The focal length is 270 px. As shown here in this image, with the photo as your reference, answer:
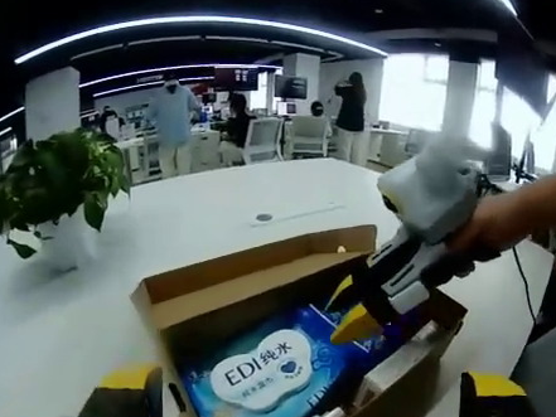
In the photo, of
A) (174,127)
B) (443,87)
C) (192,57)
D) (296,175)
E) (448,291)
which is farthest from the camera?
(192,57)

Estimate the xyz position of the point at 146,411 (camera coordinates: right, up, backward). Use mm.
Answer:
(-46, -62, -60)

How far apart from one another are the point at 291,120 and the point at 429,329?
3456 millimetres

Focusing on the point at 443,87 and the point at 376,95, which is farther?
the point at 376,95

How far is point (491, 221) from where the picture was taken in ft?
0.564

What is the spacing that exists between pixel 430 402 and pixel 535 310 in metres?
0.338

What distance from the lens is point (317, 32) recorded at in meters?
3.947

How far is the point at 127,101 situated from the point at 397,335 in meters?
6.992

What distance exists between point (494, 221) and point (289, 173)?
0.927 meters

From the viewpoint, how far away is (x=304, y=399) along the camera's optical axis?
19.0 centimetres

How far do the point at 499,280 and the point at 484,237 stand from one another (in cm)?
37.5

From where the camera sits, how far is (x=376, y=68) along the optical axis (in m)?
4.883

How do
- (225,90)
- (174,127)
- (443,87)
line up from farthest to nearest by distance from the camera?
(443,87) → (225,90) → (174,127)

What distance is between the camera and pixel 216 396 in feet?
0.646

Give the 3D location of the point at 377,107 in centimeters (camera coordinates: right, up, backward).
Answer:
(194.5, 213.6, -491.3)

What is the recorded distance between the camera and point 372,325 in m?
0.203

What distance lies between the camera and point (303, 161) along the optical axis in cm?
128.8

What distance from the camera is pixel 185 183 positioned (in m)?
0.965

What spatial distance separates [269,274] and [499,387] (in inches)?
13.52

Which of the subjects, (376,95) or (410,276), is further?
(376,95)

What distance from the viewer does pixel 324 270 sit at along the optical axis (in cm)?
30.1

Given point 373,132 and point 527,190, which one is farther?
point 373,132

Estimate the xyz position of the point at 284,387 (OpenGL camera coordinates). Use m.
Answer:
(0.001, -0.161, -0.202)
